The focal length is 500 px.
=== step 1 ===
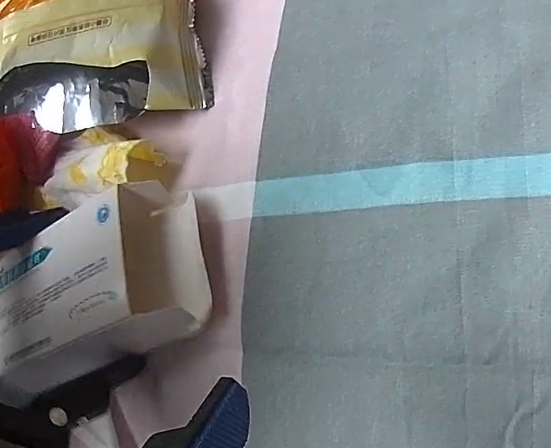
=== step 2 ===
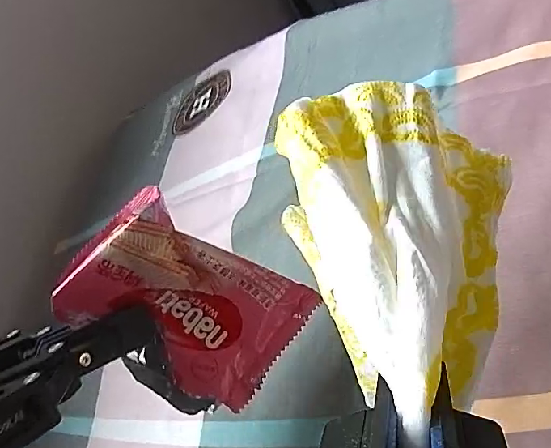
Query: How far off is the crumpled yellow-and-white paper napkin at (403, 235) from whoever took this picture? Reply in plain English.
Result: Maybe 4.3 in.
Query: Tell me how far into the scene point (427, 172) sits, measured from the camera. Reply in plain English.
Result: About 4.6 in from the camera.
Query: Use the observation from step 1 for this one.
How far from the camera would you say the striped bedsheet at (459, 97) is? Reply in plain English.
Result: I'd estimate 6.7 in.
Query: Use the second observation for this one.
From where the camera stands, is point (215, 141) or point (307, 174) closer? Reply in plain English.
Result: Point (307, 174) is nearer the lens.
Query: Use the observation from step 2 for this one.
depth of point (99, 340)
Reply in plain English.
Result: The depth is 7.6 in.
